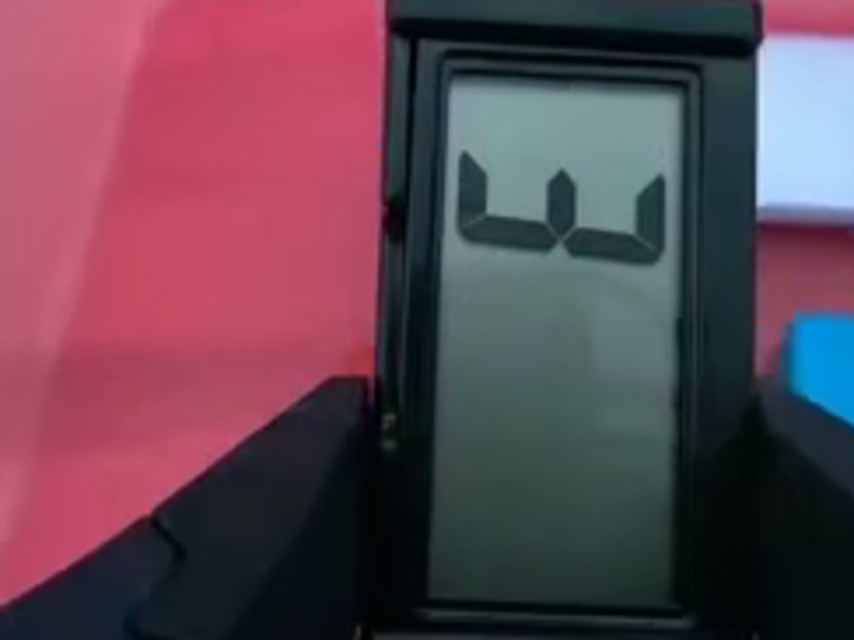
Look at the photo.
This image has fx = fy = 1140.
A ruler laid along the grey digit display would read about 1.9 in.
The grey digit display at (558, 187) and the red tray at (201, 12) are 6.3 in apart.
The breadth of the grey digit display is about 0.9 in.
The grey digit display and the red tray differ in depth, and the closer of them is the grey digit display.
